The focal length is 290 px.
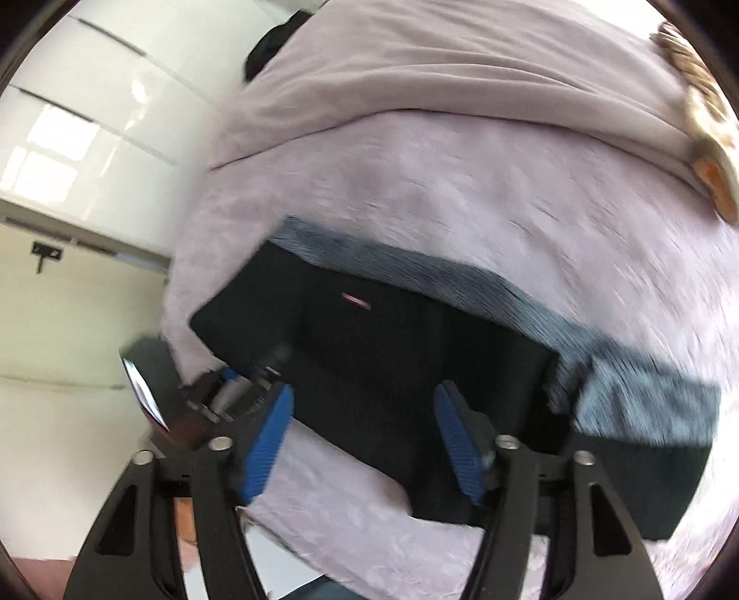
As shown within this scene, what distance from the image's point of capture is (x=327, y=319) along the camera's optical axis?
0.859 feet

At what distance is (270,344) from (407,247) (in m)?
0.164

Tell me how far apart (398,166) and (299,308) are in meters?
0.172

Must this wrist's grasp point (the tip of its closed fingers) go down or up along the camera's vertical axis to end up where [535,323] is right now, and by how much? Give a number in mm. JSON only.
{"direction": "up", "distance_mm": 29}

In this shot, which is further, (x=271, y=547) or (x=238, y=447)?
(x=271, y=547)

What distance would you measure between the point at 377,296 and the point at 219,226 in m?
0.297

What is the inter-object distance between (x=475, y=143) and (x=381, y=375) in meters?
0.237

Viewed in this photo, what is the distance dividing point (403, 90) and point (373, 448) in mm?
366

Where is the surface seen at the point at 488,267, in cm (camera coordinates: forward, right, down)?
(20.7, 10.0, -3.7)

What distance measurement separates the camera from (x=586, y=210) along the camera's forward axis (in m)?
0.177

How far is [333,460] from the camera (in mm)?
269

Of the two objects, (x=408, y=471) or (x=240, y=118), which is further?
(x=240, y=118)

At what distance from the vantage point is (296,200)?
294 mm

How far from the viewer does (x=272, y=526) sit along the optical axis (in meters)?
0.245

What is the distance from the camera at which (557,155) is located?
192mm

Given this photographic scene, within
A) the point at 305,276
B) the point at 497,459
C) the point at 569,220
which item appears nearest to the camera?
the point at 497,459

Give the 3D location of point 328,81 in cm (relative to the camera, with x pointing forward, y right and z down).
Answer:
(26.1, -4.2, -28.5)

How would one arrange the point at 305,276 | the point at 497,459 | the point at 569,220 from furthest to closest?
the point at 305,276 → the point at 569,220 → the point at 497,459

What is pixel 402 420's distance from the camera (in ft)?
0.731

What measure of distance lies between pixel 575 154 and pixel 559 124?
0.038 meters

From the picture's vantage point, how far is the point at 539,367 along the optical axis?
0.557 feet

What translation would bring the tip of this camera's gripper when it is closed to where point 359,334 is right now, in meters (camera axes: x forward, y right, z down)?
(0.119, -0.004, -0.018)

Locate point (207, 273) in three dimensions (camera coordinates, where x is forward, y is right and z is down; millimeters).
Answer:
(387, -238, -61)

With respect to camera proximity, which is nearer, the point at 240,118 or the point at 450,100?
the point at 450,100

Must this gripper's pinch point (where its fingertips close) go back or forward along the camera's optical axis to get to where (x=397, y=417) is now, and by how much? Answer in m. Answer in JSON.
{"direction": "forward", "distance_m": 0.096}

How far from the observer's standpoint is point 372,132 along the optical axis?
0.264m

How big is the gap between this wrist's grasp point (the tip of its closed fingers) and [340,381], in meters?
0.131
